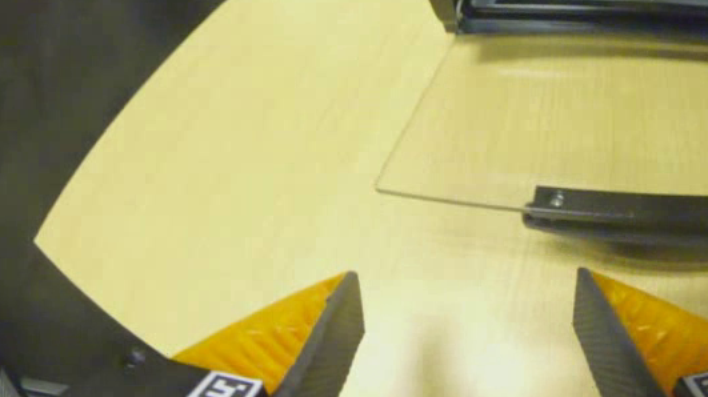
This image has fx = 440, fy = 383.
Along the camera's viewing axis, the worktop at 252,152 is 31.6 centimeters out.
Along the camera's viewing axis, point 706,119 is 18.9 centimeters out.
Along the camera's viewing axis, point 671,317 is 9.5 centimeters out.
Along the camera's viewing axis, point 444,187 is 23.8 centimeters out.
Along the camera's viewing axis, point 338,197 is 26.3 centimeters out.
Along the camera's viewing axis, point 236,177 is 30.8 centimeters out.
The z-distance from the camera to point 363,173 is 26.4 centimeters.
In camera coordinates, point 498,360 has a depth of 17.9 centimeters.
